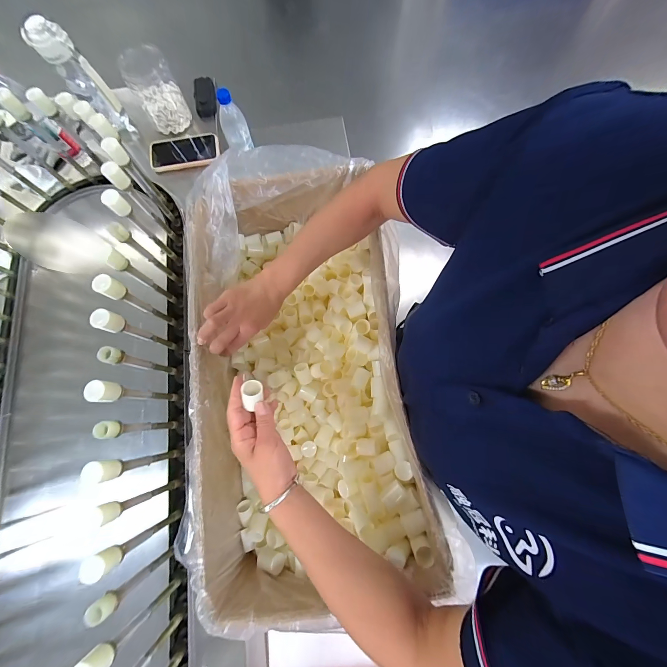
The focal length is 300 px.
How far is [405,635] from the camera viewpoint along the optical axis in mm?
285

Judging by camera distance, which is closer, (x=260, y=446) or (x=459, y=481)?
(x=459, y=481)

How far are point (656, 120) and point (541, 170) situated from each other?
54 mm

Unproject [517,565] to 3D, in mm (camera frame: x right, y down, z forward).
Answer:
(130, 165, 214)

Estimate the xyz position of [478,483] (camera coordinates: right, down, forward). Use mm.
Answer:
(110, 113, 227)

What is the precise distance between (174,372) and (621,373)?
628 millimetres

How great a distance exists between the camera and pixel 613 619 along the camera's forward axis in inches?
6.16

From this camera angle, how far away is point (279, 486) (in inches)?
14.23

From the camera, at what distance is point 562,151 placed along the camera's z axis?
19.6 cm

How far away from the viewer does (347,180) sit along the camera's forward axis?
0.538 meters

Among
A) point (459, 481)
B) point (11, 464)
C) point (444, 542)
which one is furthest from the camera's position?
point (11, 464)

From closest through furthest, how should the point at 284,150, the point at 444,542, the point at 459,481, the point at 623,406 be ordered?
the point at 623,406 < the point at 459,481 < the point at 444,542 < the point at 284,150

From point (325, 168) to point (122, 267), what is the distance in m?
0.366

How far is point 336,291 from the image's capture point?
57.2 centimetres

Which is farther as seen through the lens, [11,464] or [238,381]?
[11,464]

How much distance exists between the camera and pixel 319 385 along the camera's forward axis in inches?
23.34

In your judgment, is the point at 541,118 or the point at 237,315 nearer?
the point at 541,118

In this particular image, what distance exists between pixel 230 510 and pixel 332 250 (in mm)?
442

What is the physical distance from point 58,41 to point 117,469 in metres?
0.801

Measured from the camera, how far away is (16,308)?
645 mm

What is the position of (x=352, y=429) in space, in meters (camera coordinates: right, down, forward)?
(0.032, 0.165, 0.517)

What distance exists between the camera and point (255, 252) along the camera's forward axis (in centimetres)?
64.7

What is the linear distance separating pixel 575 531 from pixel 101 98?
106.2 centimetres
